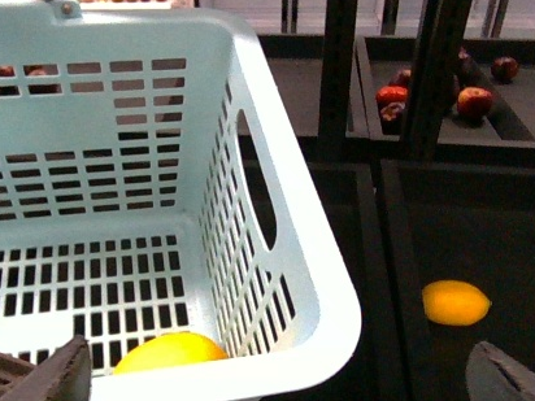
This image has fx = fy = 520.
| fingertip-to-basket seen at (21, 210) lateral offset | 8 inches left. |
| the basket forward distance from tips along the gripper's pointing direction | 13 inches. |
